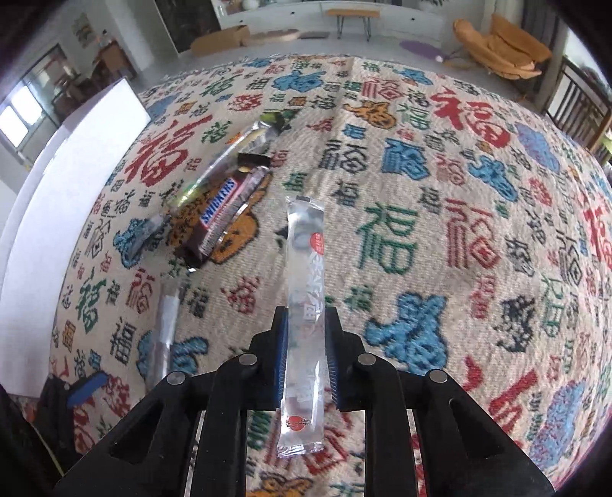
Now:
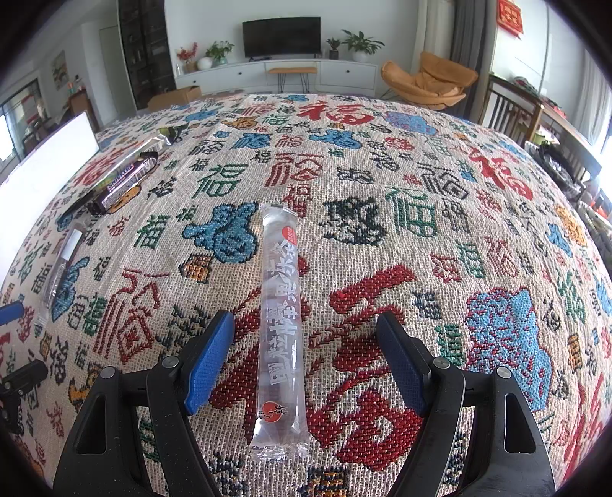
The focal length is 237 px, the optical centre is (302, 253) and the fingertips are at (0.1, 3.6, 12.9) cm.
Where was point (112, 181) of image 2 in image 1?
[205, 208]
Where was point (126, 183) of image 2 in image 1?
[228, 211]
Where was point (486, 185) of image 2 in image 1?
[592, 260]
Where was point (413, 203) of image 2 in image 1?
[555, 304]
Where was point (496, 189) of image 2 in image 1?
[596, 263]
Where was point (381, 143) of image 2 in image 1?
[530, 193]
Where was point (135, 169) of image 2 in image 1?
[239, 186]
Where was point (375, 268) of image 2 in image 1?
[520, 375]
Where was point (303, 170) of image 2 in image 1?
[479, 238]
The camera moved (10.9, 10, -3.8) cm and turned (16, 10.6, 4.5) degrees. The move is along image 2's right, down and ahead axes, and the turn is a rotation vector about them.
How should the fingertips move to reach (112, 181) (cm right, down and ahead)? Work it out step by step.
Same point in image 1: (205, 208)
Lens distortion: too large to triangulate
Depth ≈ 19.1 cm
Right of the camera ≈ -21.2 cm
Down from the camera ≈ -8.0 cm
Offset = (right, down, depth) - fingertips = (-21.2, -8.0, 19.1) - (0.1, 3.6, 12.9) = (-21.3, -11.6, 6.2) cm
Would the fingertips close on that exact spot? no
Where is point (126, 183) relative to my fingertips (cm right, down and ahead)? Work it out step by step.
Same point in image 1: (228, 211)
Lens distortion: too large to triangulate
Depth ≈ 20.1 cm
Right of the camera ≈ -19.8 cm
Down from the camera ≈ -7.8 cm
Offset = (right, down, depth) - fingertips = (-19.8, -7.8, 20.1) - (0.1, 3.6, 12.9) = (-19.9, -11.4, 7.2) cm
Would the fingertips close on that exact spot? no
